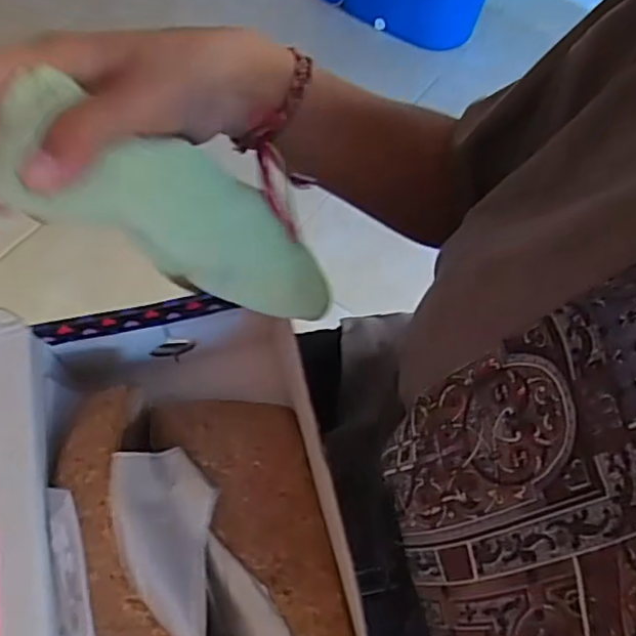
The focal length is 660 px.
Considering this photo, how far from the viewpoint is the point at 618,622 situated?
21.0 cm

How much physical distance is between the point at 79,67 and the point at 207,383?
0.234 m

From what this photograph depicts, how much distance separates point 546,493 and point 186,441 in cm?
20.6

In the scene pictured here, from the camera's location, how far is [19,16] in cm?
169.5

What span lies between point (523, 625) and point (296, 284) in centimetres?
17.7

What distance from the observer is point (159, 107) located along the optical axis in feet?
0.888

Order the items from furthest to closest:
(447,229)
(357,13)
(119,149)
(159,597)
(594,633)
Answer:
(357,13) → (447,229) → (159,597) → (119,149) → (594,633)

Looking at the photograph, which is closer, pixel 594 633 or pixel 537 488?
pixel 594 633

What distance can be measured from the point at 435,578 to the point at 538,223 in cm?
14.7

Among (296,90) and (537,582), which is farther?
(296,90)

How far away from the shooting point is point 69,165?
0.832 ft

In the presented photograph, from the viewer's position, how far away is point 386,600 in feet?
1.229

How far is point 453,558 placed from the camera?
26.9 centimetres

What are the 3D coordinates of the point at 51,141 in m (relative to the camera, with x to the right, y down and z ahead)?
(-0.103, -0.068, 0.247)

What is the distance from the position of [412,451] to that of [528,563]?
0.064 metres

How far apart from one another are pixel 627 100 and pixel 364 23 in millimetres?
1592

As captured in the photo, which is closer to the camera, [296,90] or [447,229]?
[296,90]

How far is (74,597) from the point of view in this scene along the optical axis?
0.307 m

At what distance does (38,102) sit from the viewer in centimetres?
24.4

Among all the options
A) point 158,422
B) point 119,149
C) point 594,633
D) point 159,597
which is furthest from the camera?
point 158,422

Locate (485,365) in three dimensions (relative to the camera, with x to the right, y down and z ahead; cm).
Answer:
(6.3, 1.7, 26.0)

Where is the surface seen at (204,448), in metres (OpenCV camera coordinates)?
(-0.065, 0.073, 0.378)

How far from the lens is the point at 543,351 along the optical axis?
0.243m
